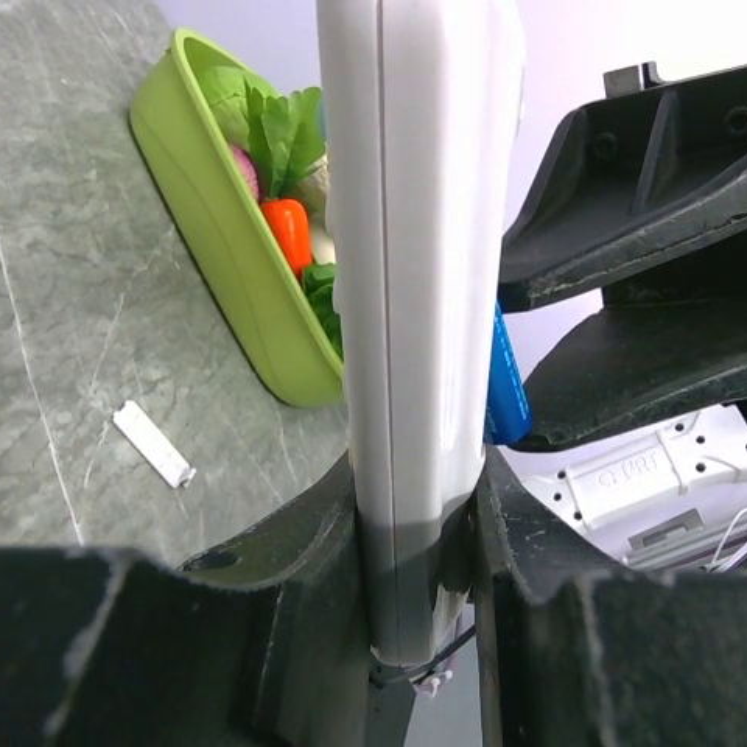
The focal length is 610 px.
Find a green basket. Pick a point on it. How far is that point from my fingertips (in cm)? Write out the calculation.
Where the fingertips would meet: at (431, 449), depth ≈ 14.9 cm
Green basket: at (259, 294), depth ≈ 48.8 cm
Ahead = object depth − fingertip depth = 48.8 − 14.9 = 33.9 cm
Right of the fingertips ≈ -15.2 cm
Down from the fingertips ≈ -8.4 cm
Total distance = √(ahead² + right² + down²) = √(33.9² + (-15.2)² + (-8.4)²) = 38.1 cm
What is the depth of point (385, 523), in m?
0.094
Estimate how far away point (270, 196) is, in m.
0.525
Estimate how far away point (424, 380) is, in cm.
7.8
